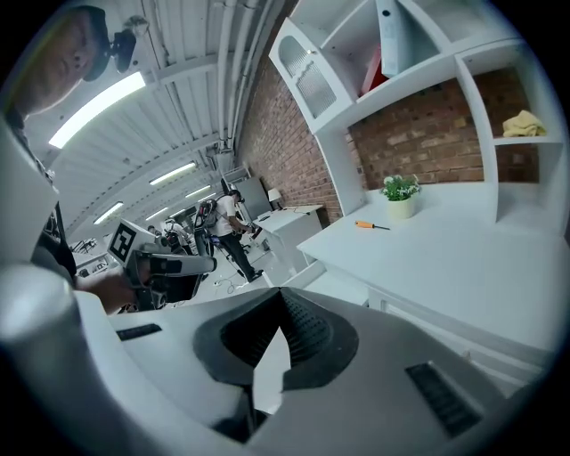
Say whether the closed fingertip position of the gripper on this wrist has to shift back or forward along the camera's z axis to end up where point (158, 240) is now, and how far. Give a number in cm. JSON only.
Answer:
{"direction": "forward", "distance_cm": 9.9}

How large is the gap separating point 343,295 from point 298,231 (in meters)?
0.829

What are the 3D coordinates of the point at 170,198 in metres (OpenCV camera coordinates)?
(-3.533, -0.813, 3.534)

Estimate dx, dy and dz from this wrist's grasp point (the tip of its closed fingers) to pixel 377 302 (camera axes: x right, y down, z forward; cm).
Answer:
(27.3, 16.7, 19.0)

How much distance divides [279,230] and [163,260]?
107.2cm

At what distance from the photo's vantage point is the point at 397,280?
0.833ft

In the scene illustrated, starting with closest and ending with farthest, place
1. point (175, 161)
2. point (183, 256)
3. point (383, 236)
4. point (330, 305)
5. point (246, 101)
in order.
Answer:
point (330, 305) → point (183, 256) → point (383, 236) → point (246, 101) → point (175, 161)

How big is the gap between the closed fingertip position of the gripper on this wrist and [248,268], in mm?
1930

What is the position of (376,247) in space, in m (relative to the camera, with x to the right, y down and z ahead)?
(0.325, 0.081, 0.403)

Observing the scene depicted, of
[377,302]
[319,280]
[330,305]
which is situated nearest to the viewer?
[330,305]

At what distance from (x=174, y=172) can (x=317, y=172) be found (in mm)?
3231

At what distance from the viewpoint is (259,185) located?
2.646m

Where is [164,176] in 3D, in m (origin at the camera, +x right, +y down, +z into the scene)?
(-2.740, -1.097, 2.459)

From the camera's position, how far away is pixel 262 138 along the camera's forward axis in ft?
6.004

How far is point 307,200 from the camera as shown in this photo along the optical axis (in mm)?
1616

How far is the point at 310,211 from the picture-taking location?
1.303 meters

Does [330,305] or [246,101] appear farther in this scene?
[246,101]

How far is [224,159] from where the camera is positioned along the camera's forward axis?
352.4 centimetres

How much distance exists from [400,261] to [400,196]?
318 millimetres

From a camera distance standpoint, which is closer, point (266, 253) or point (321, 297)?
point (321, 297)

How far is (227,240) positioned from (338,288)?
1.535m

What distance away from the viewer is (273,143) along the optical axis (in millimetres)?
1634

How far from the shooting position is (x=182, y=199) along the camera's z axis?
3.677 metres

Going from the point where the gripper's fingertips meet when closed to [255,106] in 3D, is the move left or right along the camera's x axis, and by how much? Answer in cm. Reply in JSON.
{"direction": "left", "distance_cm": 36.4}

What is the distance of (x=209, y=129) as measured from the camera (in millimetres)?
2326

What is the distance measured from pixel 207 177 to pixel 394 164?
461.0 cm

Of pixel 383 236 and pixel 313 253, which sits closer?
pixel 383 236
